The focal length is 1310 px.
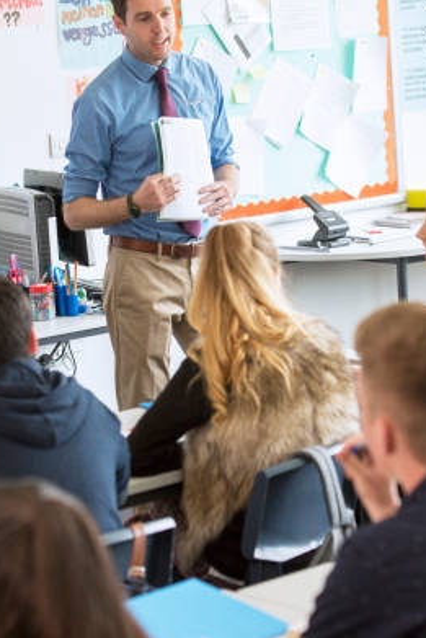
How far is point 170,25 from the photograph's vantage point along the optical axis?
14.3 ft

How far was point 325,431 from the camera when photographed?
2.69 metres

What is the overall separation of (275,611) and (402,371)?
614 mm

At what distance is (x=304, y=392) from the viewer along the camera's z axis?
107 inches

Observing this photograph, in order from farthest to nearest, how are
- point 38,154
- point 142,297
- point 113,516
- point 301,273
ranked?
point 301,273, point 38,154, point 142,297, point 113,516

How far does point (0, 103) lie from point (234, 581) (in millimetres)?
2781

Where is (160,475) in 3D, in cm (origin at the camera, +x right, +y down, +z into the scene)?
(-12, 35, 290)

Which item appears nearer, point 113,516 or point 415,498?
point 415,498

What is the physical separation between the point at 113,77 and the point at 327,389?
202 centimetres

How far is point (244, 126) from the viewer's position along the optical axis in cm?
585

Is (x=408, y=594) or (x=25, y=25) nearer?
(x=408, y=594)

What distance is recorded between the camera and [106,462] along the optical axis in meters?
2.37

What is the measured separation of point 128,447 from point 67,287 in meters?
2.17

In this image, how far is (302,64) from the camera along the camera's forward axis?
6034 mm

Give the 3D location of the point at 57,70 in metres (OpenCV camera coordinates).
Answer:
(-0.61, -0.98, 5.19)

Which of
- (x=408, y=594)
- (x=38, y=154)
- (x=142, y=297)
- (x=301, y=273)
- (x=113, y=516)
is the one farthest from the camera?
(x=301, y=273)

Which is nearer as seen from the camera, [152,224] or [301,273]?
[152,224]

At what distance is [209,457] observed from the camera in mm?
2751

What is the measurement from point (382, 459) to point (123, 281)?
111 inches

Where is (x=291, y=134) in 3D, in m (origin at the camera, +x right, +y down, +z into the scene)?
(0.36, -0.84, 6.03)

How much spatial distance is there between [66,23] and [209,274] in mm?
2648

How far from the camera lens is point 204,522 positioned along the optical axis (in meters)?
2.77

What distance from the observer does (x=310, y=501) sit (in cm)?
271
